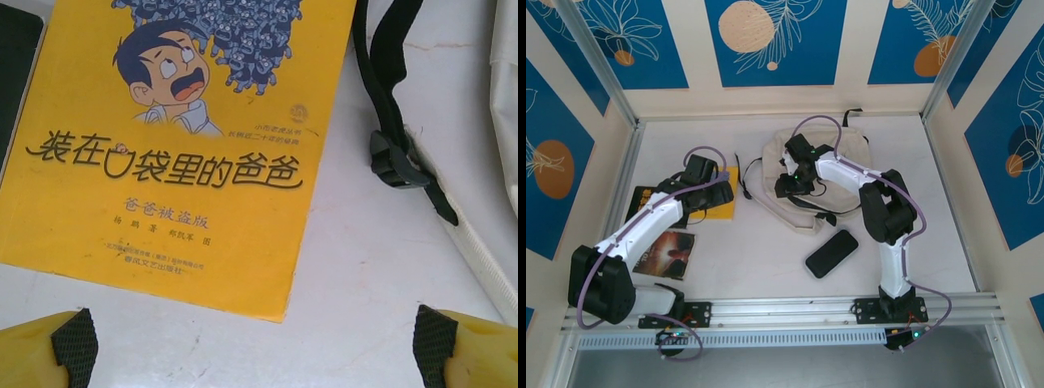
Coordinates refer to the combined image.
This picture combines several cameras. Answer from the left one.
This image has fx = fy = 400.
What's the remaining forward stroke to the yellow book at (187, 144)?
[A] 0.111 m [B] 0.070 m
A
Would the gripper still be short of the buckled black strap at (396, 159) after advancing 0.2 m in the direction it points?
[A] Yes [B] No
B
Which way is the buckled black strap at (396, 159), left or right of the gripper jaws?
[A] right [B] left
A
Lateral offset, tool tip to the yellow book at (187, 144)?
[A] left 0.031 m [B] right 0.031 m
A
